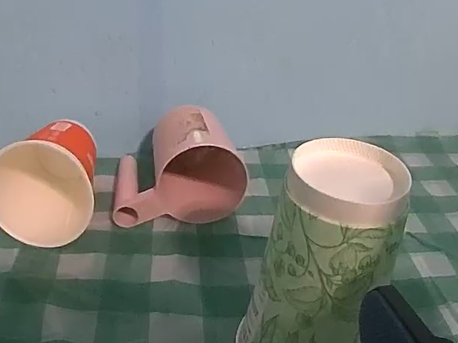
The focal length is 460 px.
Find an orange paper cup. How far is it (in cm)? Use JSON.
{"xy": [39, 184], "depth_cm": 37.2}
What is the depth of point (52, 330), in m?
0.277
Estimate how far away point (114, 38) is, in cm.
42.9
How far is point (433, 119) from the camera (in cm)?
50.5
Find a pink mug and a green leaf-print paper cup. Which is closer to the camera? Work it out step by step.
Pink mug: pixel (199, 167), depth ≈ 42.5 cm
Green leaf-print paper cup: pixel (336, 234), depth ≈ 18.4 cm
Depths: 18.4 < 42.5
Closer to the camera: green leaf-print paper cup
